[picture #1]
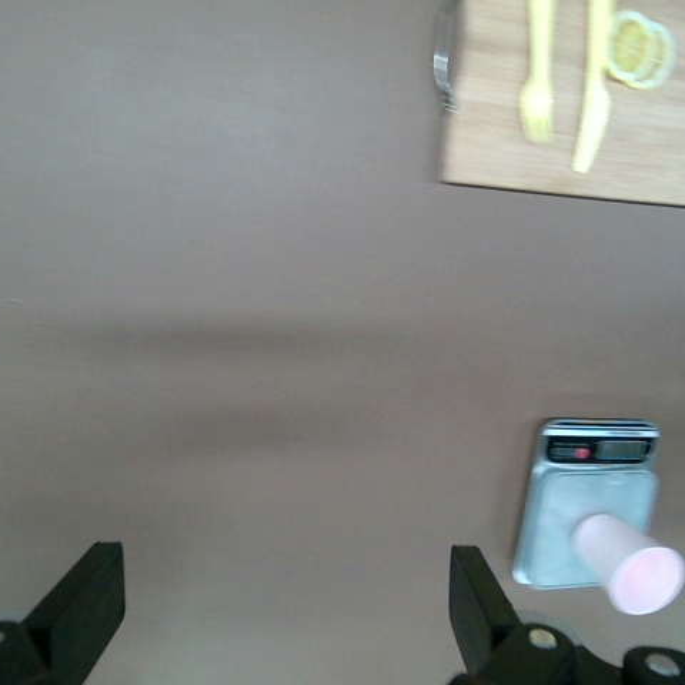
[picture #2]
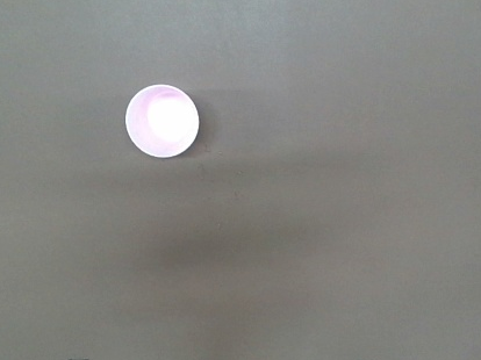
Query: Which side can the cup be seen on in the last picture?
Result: left
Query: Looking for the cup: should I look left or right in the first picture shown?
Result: right
